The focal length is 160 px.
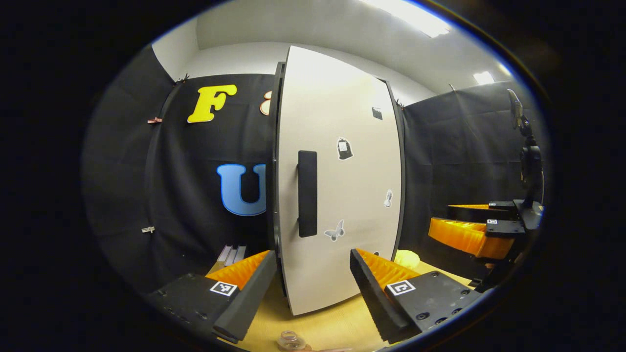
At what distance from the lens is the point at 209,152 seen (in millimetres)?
698

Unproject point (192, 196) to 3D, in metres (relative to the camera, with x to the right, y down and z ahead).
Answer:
(-0.629, 0.110, 0.656)

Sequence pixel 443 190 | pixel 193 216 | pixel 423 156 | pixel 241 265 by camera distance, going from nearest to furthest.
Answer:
pixel 241 265 < pixel 193 216 < pixel 443 190 < pixel 423 156

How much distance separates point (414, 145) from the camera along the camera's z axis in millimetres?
978

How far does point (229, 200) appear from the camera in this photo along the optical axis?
71.6cm

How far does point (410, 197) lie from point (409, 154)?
1.201 feet

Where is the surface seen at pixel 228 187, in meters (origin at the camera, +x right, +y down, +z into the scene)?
(-0.424, 0.051, 0.720)

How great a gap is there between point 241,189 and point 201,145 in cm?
37.1

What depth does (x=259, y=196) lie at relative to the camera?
76.5cm

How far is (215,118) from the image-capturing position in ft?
2.349

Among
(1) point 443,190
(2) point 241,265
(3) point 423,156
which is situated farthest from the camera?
(3) point 423,156

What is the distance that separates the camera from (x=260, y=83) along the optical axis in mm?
813

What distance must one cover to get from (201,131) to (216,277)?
905mm

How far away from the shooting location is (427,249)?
0.751m

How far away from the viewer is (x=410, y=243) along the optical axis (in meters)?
0.871

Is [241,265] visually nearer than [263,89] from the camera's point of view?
Yes

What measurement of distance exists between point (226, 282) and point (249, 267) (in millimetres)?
31

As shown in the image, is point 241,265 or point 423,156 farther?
point 423,156

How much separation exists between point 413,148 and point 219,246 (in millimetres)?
1480

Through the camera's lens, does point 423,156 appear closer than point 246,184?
No

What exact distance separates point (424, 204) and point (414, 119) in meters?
0.755

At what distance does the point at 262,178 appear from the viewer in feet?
2.556

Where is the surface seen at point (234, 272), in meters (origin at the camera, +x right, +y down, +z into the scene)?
(-0.059, 0.082, 0.089)
